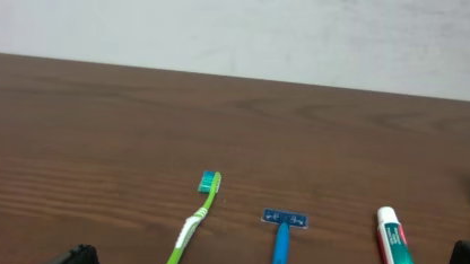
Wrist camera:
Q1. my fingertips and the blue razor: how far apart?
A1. About 24.2 cm

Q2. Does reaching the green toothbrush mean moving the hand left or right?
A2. Left

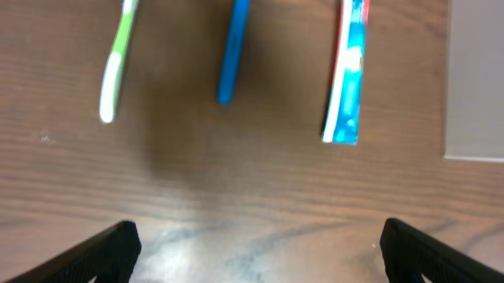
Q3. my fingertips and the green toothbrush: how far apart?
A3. About 15.3 cm

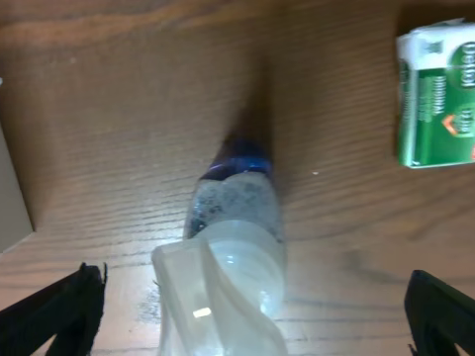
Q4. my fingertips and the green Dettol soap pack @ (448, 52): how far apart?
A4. About 18.6 cm

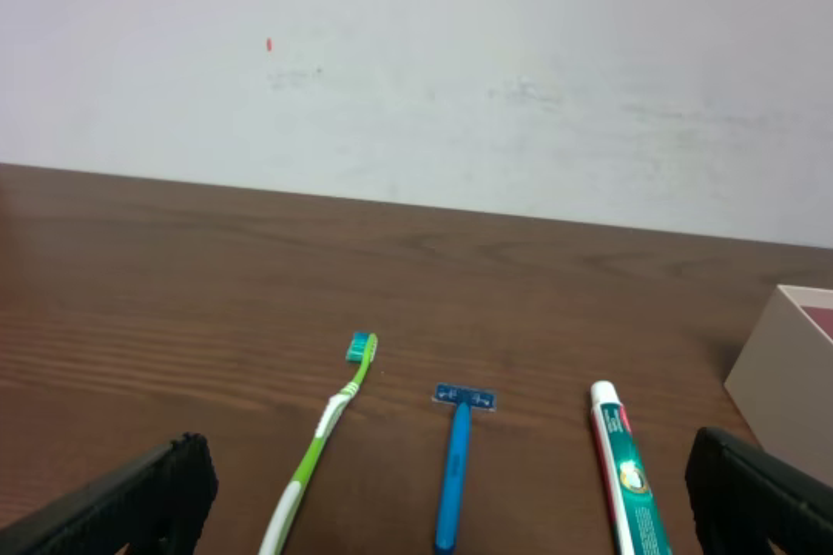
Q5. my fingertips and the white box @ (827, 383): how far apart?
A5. About 28.9 cm

